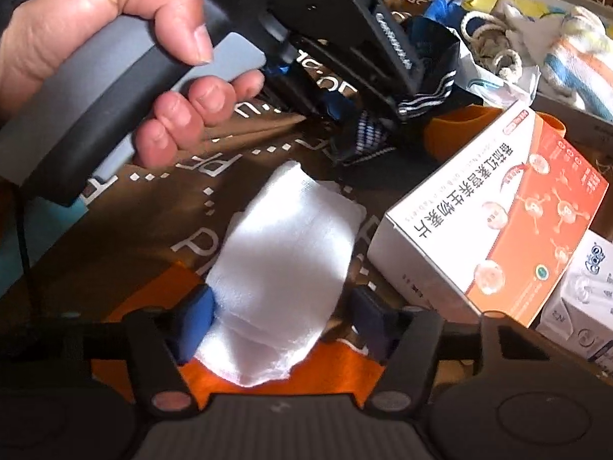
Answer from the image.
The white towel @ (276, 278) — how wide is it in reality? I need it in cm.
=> The true width of the white towel @ (276, 278) is 5.4 cm.
